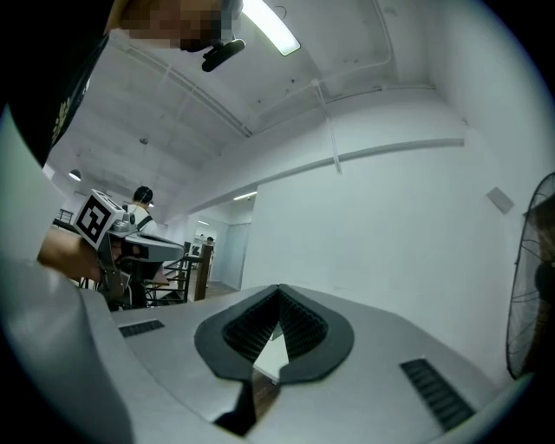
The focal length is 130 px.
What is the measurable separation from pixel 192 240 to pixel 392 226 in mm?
5192

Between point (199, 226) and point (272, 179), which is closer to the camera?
point (272, 179)

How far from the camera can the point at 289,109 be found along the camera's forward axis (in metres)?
1.799

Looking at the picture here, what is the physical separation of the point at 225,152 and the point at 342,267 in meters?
3.330

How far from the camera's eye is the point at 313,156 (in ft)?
4.056

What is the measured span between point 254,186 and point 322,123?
46.63 inches

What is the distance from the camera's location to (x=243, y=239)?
4.500 metres

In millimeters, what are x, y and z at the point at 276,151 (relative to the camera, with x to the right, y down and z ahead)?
(-49, -935, 1650)

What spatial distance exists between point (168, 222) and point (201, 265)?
4.908 m

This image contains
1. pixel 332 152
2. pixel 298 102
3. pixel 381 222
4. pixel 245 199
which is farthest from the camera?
pixel 245 199

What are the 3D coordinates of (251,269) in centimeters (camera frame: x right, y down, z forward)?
(-31.1, 53.1, 134.8)

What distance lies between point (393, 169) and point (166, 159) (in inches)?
210.79

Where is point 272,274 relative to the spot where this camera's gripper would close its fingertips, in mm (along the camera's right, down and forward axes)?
(-60, 457, 1068)

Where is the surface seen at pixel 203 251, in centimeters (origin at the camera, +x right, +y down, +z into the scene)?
(-139.3, 57.8, 215.2)

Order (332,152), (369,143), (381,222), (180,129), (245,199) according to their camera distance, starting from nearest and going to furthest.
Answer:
(381,222)
(369,143)
(332,152)
(180,129)
(245,199)

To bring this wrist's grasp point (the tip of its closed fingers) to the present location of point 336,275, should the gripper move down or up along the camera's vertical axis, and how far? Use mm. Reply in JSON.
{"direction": "down", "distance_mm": 346}

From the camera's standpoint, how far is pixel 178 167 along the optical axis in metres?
3.597

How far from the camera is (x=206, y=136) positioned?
256.2cm

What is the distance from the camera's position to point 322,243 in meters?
1.003

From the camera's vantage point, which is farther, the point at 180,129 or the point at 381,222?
the point at 180,129

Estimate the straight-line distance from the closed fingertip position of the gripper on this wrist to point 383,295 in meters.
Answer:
0.959

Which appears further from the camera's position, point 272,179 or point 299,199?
point 272,179

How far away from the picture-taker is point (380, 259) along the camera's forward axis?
2.376ft

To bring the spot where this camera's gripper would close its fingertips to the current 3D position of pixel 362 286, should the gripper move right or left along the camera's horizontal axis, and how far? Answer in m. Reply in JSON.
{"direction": "right", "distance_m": 0.564}

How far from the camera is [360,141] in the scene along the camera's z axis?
977 millimetres

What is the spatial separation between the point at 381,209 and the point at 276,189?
107.0 cm

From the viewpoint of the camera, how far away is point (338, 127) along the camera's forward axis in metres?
1.166
